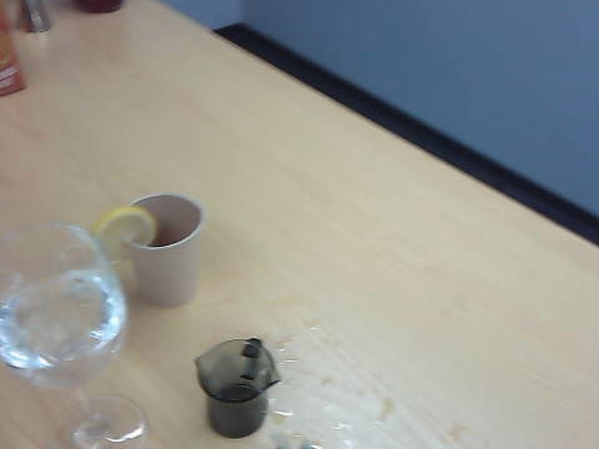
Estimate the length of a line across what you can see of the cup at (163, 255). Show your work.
Physical span ≈ 10.8 cm
Edge pixels: (158, 304), (171, 193)
Apparent span = √((171 − 158)² + (304 − 193)²) = 112 px
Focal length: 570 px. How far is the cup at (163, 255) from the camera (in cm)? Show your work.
Distance = focal length × physical span / apparent span = 570 × 10.8 / 112 = 55.0 cm
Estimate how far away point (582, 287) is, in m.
0.646
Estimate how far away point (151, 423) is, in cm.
46.9
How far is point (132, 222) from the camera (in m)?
0.488
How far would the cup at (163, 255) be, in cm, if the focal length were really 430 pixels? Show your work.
Distance = focal length × physical span / apparent span = 430 × 10.8 / 112 = 41.5 cm
